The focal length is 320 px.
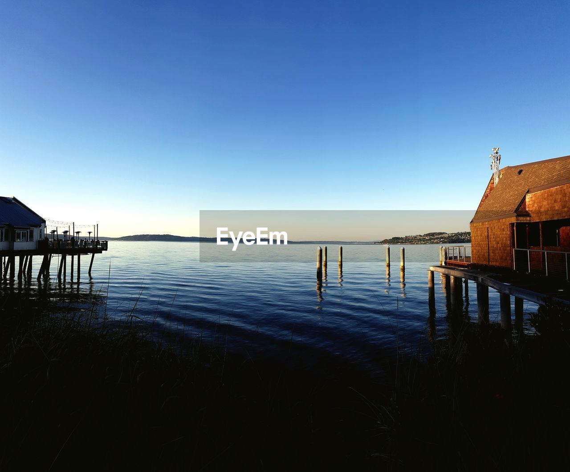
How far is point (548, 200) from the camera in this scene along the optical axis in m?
18.7

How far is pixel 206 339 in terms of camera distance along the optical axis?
41.9 ft

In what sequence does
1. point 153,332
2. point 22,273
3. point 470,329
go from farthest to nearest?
point 22,273 > point 153,332 > point 470,329

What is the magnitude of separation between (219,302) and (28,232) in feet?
93.0

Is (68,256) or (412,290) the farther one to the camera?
(68,256)

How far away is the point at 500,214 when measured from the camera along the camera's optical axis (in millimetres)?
21688

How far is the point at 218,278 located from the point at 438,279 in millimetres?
25276

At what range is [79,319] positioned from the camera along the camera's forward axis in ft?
25.2

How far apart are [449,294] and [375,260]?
48930 millimetres

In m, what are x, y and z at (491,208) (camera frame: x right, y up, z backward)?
(15.59, 2.06, -24.27)

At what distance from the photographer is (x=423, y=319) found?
57.2ft

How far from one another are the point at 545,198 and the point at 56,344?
78.2 feet

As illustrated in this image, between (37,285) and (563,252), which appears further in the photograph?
(37,285)

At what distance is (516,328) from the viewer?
13406 millimetres

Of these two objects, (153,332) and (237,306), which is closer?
(153,332)

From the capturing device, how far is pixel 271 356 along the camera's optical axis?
36.4 feet

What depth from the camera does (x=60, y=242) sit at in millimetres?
35906

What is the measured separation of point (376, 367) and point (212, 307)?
499 inches

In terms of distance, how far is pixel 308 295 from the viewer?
2539 cm

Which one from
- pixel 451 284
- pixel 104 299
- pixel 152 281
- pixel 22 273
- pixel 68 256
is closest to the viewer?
pixel 451 284

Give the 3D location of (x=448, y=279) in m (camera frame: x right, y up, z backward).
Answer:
(11.28, -3.00, -22.25)

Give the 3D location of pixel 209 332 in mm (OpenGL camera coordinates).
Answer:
(-3328, -4245, -14109)

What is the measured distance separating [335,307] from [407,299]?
6.79 meters
